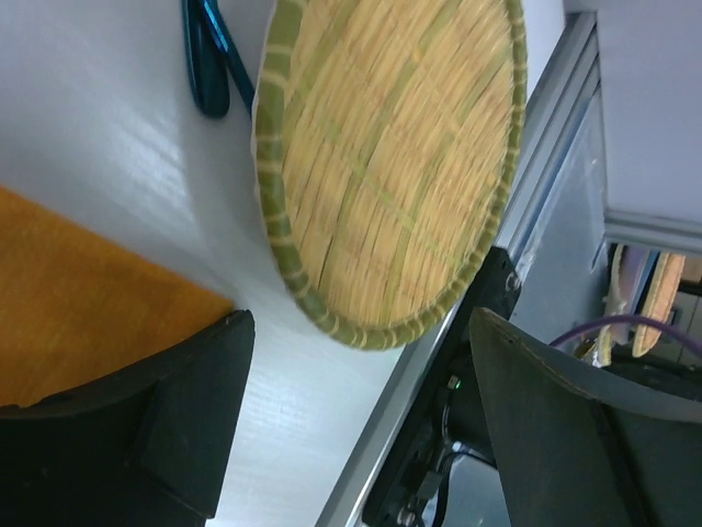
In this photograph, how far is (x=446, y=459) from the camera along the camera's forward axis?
29.4 cm

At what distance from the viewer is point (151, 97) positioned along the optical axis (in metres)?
0.109

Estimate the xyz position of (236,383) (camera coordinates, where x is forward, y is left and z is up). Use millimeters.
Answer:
(129, 36, -36)

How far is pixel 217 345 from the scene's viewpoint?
11.3 centimetres

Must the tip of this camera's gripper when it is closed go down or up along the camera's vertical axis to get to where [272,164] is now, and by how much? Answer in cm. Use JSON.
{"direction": "up", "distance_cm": 4.6}

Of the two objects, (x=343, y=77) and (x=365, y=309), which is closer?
(x=343, y=77)

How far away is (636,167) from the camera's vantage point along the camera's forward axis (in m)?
0.467

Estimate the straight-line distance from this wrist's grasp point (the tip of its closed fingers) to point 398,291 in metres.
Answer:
0.051

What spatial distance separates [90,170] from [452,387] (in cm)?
22.9

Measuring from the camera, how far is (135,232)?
0.373 ft

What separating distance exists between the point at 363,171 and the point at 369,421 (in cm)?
14.6

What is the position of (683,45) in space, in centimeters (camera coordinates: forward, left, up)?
(33.2, -25.6, 17.1)

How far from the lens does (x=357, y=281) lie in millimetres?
171

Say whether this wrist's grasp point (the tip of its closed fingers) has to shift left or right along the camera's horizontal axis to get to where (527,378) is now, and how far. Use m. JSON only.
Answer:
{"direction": "right", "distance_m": 0.037}

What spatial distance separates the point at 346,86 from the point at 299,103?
0.026 meters

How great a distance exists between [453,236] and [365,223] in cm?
7.1

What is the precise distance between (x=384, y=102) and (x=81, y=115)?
0.342ft

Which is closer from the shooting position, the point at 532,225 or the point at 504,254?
the point at 504,254

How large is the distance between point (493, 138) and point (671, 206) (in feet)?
1.289

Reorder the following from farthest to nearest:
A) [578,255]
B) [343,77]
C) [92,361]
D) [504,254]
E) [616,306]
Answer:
[616,306] → [578,255] → [504,254] → [343,77] → [92,361]

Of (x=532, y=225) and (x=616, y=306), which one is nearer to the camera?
(x=532, y=225)

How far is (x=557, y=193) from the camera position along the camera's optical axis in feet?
1.229

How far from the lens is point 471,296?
283 millimetres

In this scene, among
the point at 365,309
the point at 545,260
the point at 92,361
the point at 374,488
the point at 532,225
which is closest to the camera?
the point at 92,361

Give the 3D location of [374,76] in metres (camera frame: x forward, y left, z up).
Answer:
(0.155, -0.007, 0.068)

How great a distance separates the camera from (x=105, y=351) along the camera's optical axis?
11.4 cm

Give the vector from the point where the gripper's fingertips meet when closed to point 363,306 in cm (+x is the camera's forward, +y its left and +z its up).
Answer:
(2.6, -0.2, 0.2)
